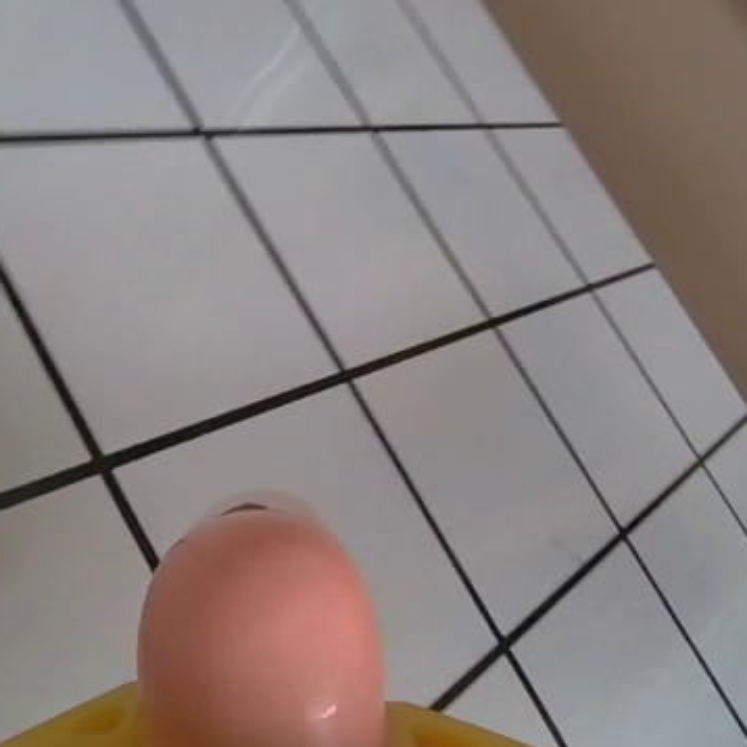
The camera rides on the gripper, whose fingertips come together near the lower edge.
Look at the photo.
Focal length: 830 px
(1) Move the end effector until it points at the salmon-pink case seen at (261, 643) — how far in each direction, sideways and vertical?
Solution: Left 0.1 in; up 1.2 in
